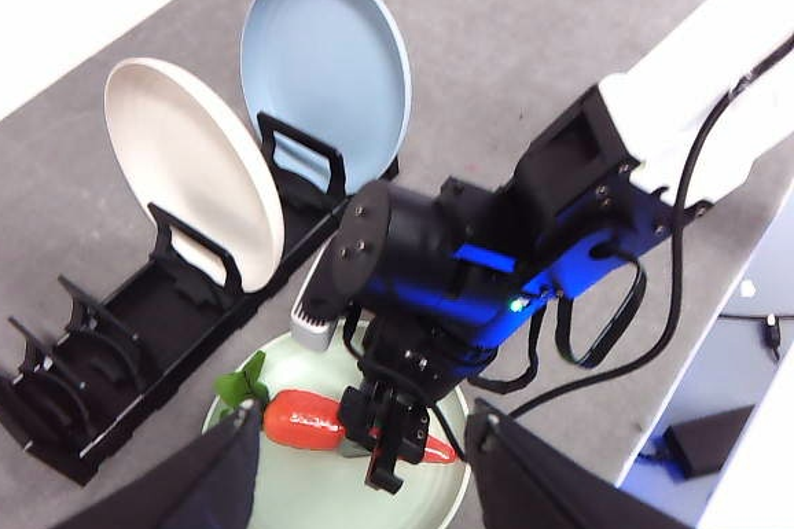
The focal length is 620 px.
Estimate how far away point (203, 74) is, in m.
0.762
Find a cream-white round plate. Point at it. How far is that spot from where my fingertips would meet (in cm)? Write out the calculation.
Where the fingertips would meet: at (364, 420), depth: about 13.3 cm
Cream-white round plate: at (184, 158), depth: about 52.0 cm
Ahead = object depth - fingertip depth = 52.0 - 13.3 = 38.7 cm
Right of the fingertips: about -15.0 cm
Down from the fingertips: about -14.0 cm
Straight-line distance = sqrt(ahead^2 + right^2 + down^2) = sqrt(38.7^2 + (-15.0)^2 + (-14.0)^2) = 43.8 cm
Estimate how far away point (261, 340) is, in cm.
54.2
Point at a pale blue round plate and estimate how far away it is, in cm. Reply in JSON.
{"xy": [326, 79], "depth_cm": 56.9}
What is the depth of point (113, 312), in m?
0.564
